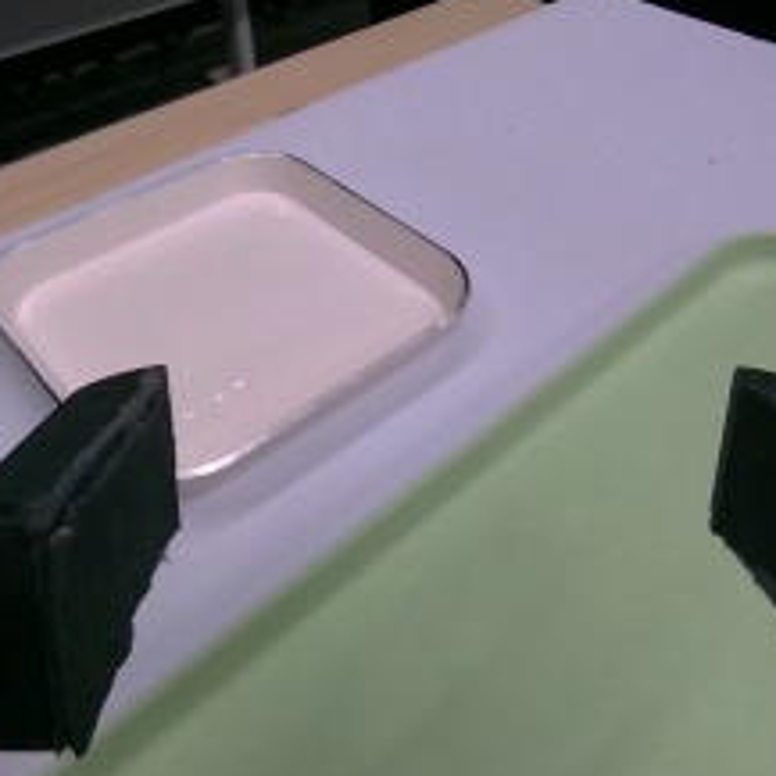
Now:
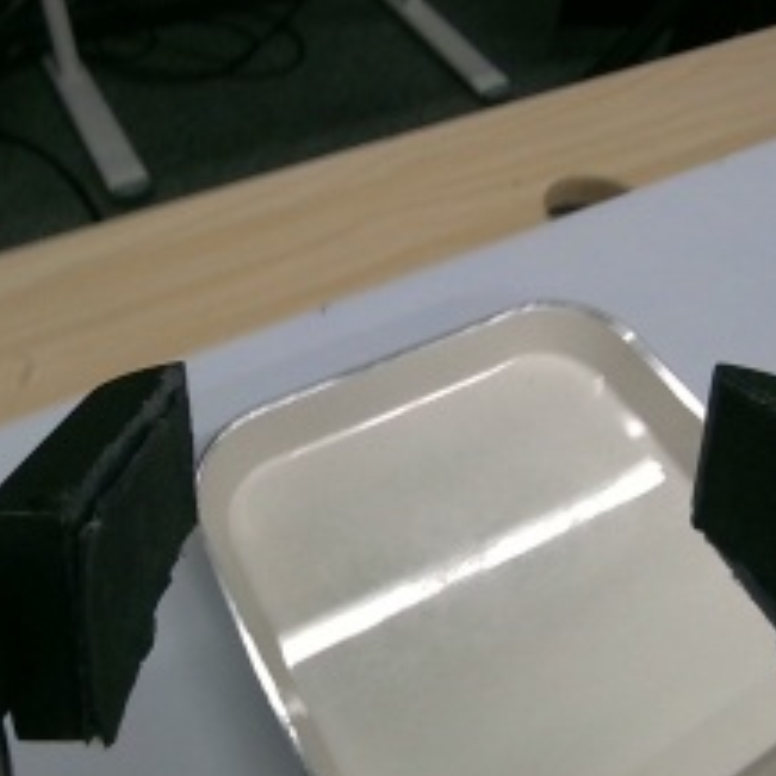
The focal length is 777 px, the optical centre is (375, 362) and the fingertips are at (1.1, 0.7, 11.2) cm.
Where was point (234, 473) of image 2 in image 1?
[19, 290]
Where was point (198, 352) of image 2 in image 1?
out of view
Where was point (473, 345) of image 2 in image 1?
[197, 186]
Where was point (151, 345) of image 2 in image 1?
out of view
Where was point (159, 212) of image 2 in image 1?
out of view
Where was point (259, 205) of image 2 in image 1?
[50, 163]
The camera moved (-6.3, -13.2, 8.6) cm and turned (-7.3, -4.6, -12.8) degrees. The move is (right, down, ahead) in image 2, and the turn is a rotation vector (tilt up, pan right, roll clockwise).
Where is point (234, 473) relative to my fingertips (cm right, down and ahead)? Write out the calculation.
Match in image 1: (19, 290)
Lens distortion: small
With the camera's turn undone = (19, 290) rotated by (7.3, 4.6, 12.8) degrees = (119, 123)
Disparity in y = 123 - 473 = -350 px
Pixels from centre = 123 - 362 = -239 px
Depth = (focal length * move down - pixels from centre * move ahead) / disparity = (777 * (-13.2) - (-239) * 8.6) / (-350) = (-10256.4 - (-2055.4)) / (-350) = -8201 / (-350) = 23.4 cm
Right of the camera = (x - centre x) * depth / focal length = (234 - 375) * 23.4 / 777 = -4.2 cm
Down from the camera = (y - centre y) * depth / focal length = (473 - 362) * 23.4 / 777 = 3.3 cm
From the fingertips = (right, down, depth) - fingertips = (-4.2, 3.3, 23.4) - (1.1, 0.7, 11.2) = (-5.3, 2.6, 12.2) cm
Between the fingers? no
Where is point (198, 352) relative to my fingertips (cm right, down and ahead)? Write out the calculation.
Match in image 1: out of view, so can't triangulate
Depth by eye: about 26.4 cm
Right of the camera = (x - centre x) * depth / focal length = (198 - 375) * 26.4 / 777 = -6.0 cm
Down from the camera = (y - centre y) * depth / focal length = (352 - 362) * 26.4 / 777 = -0.3 cm
From the fingertips = (right, down, depth) - fingertips = (-6.0, -0.3, 26.4) - (1.1, 0.7, 11.2) = (-7.1, -1.0, 15.2) cm
Between the fingers? no
